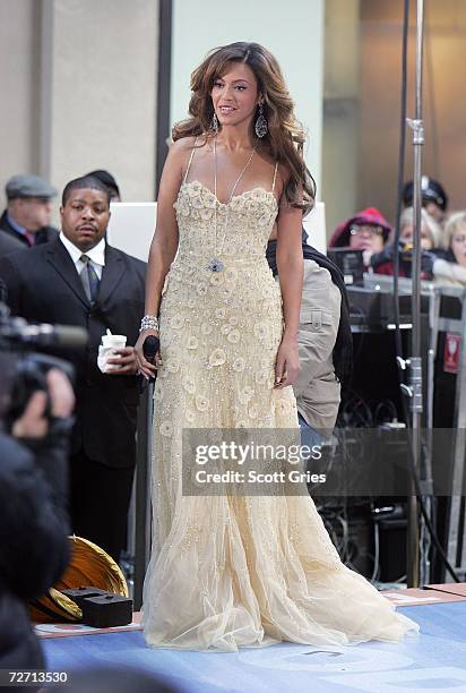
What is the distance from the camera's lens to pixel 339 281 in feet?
30.7

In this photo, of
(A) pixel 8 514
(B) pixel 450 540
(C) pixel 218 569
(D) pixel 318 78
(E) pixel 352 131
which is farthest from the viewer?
(E) pixel 352 131

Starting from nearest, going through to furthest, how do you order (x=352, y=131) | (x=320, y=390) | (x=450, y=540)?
(x=320, y=390)
(x=450, y=540)
(x=352, y=131)

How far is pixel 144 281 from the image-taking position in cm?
976

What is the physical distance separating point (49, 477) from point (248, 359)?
13.3ft

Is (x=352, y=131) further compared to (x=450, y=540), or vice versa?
(x=352, y=131)

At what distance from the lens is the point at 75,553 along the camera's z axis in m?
8.57

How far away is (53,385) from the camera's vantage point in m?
3.70

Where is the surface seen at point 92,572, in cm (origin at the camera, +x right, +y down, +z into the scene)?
(-49, 79, 865)

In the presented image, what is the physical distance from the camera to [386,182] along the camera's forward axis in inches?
845

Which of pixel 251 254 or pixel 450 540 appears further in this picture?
pixel 450 540

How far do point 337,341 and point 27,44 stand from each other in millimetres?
6977

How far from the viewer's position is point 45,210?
1344 cm

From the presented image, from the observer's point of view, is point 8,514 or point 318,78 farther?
point 318,78

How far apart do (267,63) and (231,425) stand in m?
1.14

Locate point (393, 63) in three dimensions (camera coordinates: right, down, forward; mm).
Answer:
(1356, -2390, 20983)

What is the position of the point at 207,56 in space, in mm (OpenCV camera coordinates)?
(-80, -912, 7788)

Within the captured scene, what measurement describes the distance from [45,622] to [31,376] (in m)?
4.67

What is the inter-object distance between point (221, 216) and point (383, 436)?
395 cm

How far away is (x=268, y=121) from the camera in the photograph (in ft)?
25.5

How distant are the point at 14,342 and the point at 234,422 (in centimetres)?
407

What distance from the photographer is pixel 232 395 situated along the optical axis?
7825 millimetres

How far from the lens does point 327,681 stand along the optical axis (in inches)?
274
